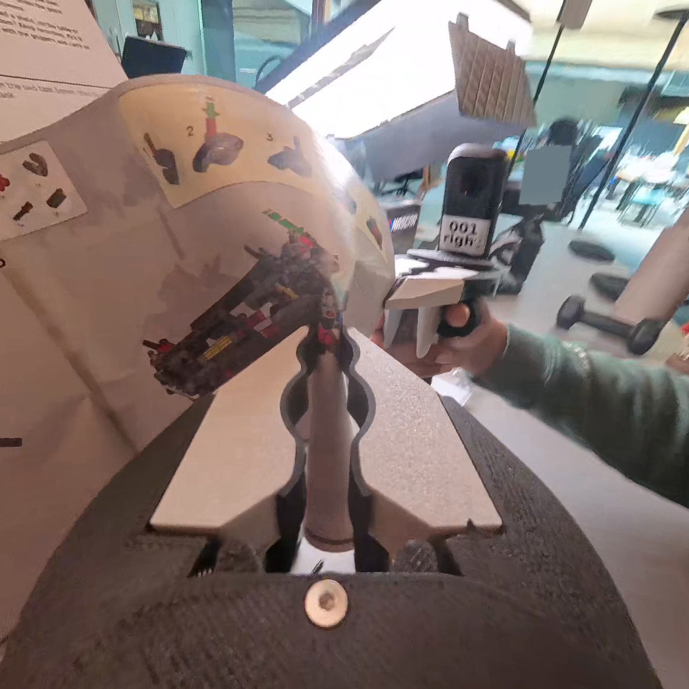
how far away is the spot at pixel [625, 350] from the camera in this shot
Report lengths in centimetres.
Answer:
approximately 68.0cm
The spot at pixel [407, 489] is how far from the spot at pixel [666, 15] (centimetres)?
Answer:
approximately 429.3cm
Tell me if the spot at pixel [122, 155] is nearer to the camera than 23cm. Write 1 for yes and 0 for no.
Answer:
1
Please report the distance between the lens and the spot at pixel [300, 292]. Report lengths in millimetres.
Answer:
approximately 155mm
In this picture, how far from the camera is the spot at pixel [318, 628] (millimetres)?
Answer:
approximately 46mm
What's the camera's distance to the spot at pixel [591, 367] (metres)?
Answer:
approximately 0.366m
